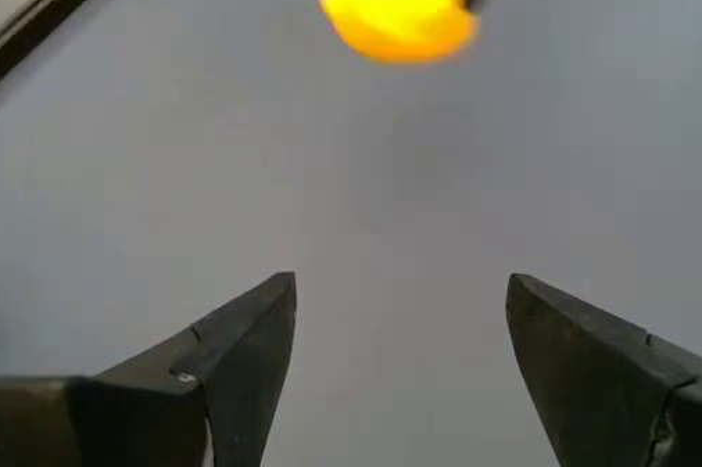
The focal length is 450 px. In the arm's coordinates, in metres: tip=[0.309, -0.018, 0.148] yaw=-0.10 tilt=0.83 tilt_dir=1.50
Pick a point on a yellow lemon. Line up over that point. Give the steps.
Yellow lemon: at (401, 18)
Going straight down, the gripper lands at: (380, 389)
Offset right in the image ~ 0.012 m
Offset up in the image ~ 0.158 m
Image right, in the arm's axes = (cos(yaw), sin(yaw)) = (cos(-0.10), sin(-0.10)) = (0.995, -0.100)
Image up, in the arm's axes = (-sin(yaw), cos(yaw)) = (0.100, 0.995)
Move = offset right * image right + offset up * image up = 0.012 * (0.995, -0.100) + 0.158 * (0.100, 0.995) = (0.028, 0.156) m
Goal = tip + move = (0.309, -0.018) + (0.028, 0.156) = (0.337, 0.138) m
Length of the move = sqrt(0.028**2 + 0.156**2) = 0.158 m
Already lined up (within 0.02 m)? 0.158 >= 0.02, so no
